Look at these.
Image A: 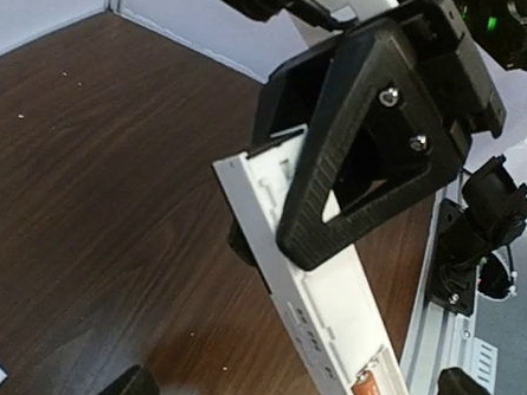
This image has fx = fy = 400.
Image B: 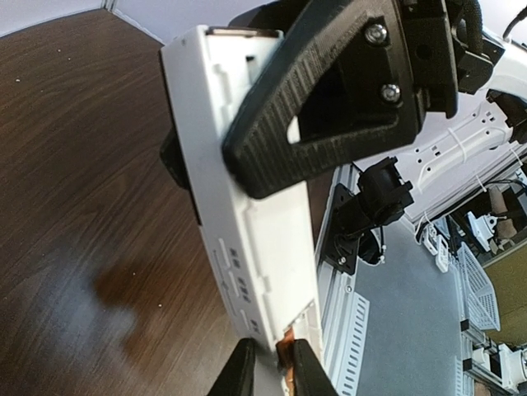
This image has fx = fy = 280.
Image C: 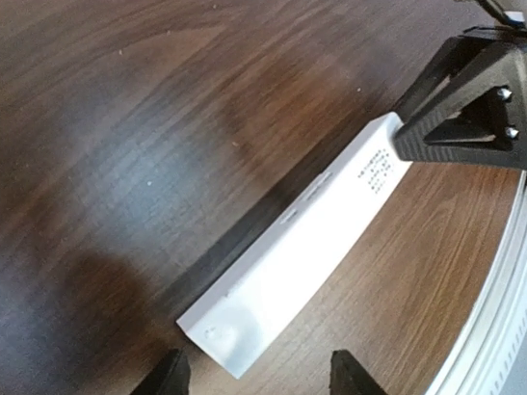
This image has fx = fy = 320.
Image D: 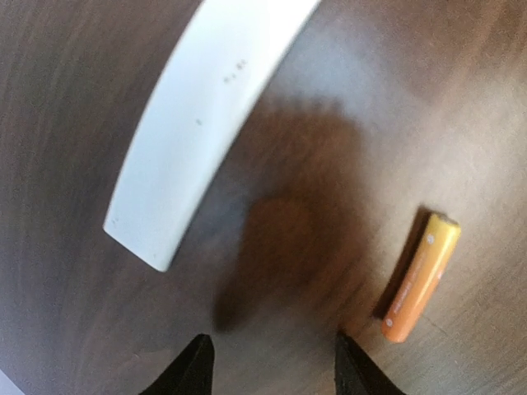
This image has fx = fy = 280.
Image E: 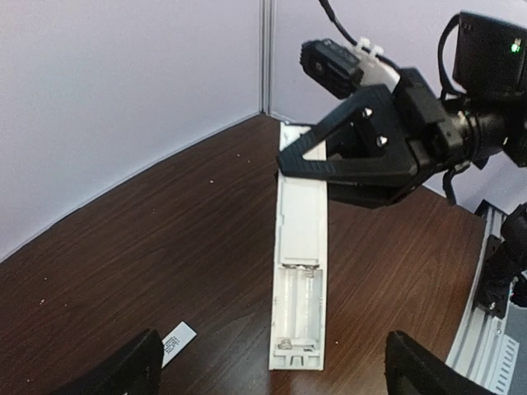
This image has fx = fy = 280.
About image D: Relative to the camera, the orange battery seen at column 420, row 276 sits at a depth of 7.2 centimetres.
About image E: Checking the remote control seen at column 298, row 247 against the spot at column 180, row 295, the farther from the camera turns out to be the spot at column 180, row 295.
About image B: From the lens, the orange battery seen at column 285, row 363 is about 9.0 centimetres away.
